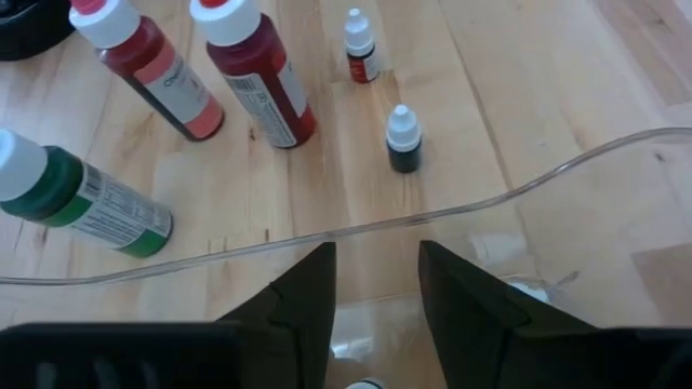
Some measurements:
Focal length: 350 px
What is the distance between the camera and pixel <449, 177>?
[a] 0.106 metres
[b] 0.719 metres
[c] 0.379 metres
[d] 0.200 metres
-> [d]
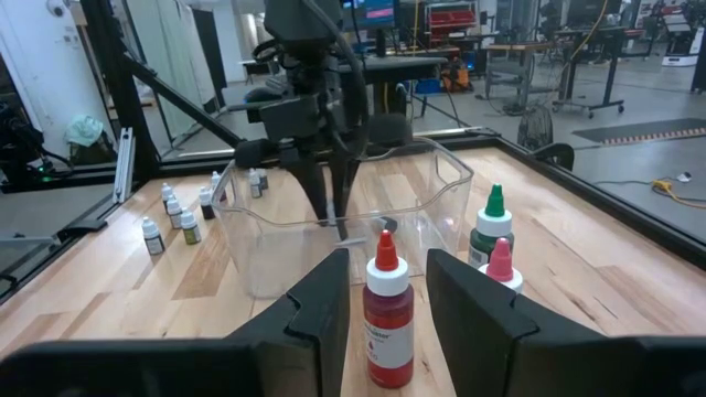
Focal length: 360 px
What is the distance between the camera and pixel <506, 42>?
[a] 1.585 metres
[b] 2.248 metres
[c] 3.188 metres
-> [c]
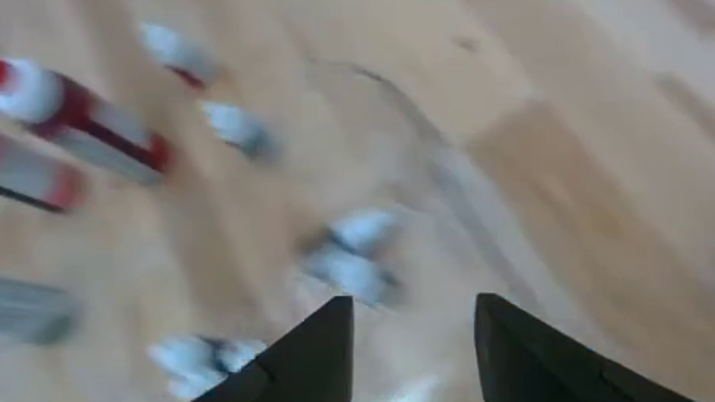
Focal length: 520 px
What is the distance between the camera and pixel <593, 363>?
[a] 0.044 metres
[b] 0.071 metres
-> [b]
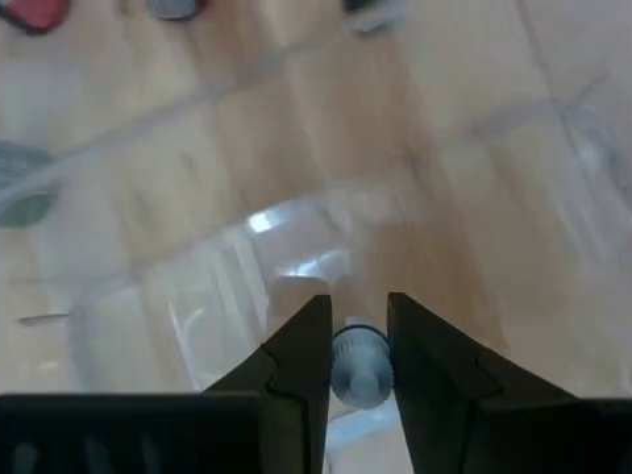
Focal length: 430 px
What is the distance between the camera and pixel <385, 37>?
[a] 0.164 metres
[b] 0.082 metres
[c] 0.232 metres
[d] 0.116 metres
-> [a]
